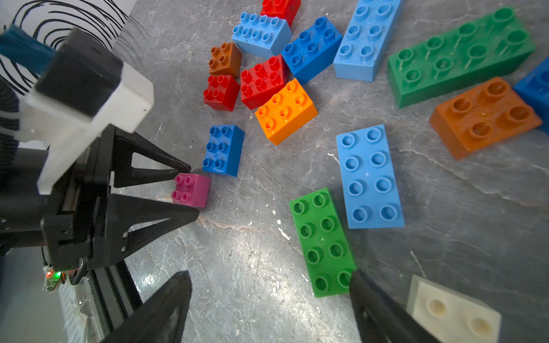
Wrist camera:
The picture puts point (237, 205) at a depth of 20cm.
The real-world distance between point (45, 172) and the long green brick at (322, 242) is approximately 18cm.
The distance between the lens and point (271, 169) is 19cm.
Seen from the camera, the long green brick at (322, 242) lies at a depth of 13cm.
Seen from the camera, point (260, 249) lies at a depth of 17cm.
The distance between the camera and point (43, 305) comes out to 33cm.
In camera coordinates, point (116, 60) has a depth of 11cm.
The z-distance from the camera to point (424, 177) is 13cm.
